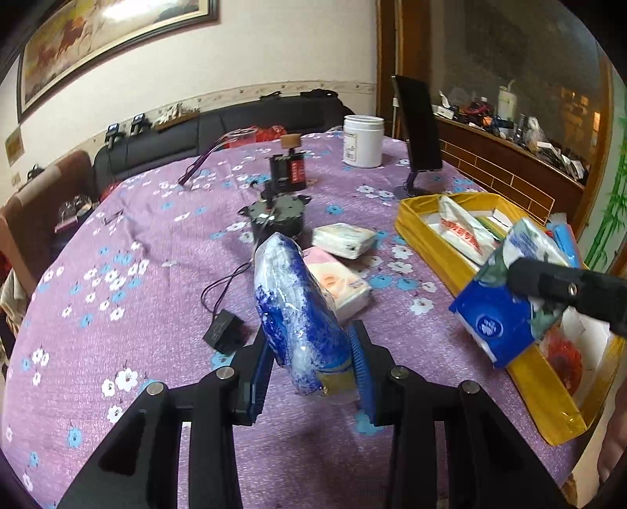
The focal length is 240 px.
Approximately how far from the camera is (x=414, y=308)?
7.91 inches

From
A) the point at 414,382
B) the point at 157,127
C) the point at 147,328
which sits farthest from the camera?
the point at 157,127

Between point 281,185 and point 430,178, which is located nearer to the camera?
point 281,185

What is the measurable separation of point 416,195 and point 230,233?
0.998 feet

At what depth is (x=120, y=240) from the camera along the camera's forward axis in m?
0.297

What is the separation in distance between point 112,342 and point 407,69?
1.764m

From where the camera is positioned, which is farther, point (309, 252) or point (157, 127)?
point (157, 127)

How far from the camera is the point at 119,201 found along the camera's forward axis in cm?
42.7

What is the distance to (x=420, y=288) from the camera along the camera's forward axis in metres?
0.216

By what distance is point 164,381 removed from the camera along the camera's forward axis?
0.148m

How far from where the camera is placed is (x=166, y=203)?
388 mm

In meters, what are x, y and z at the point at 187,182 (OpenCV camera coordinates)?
(-0.275, -0.179, 0.460)

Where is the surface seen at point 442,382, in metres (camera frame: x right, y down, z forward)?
(0.096, 0.088, 0.144)

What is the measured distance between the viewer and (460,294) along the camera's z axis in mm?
125

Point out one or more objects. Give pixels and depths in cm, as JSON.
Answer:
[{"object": "purple flowered table", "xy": [129, 298], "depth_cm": 21.3}, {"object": "pink rose tissue pack", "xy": [339, 284], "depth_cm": 19.5}, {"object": "white jar", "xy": [363, 141], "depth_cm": 43.6}, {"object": "bottle", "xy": [292, 166], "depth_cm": 35.2}, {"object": "blue-and-white tissue pack", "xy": [298, 309], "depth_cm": 9.2}, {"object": "phone stand", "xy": [417, 129], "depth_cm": 30.2}]

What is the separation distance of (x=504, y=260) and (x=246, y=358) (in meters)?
0.134

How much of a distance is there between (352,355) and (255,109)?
1608 mm

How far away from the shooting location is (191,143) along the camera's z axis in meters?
1.200
